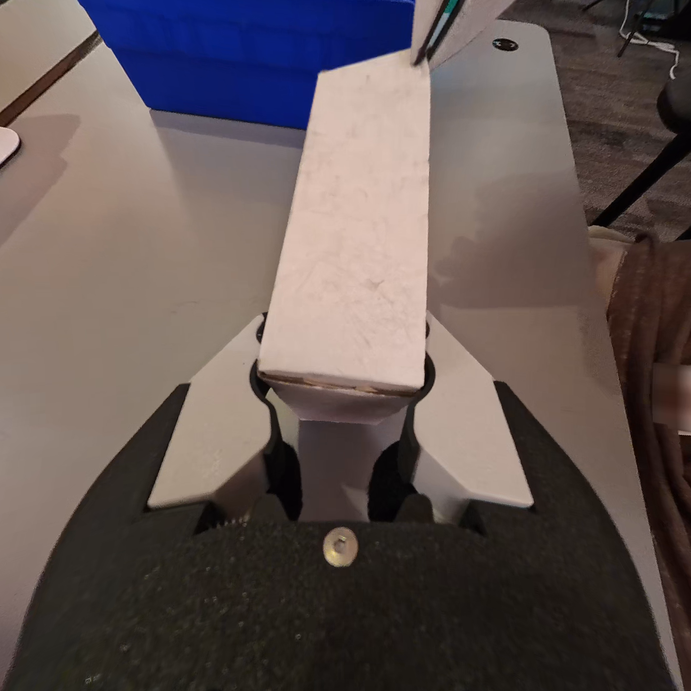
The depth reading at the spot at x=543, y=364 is 20.6cm.
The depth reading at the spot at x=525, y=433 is 7.5cm.
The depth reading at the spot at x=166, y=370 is 19.6cm.
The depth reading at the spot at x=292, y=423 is 18.4cm.
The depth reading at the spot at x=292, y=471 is 17.3cm.
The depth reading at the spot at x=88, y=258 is 23.2cm.
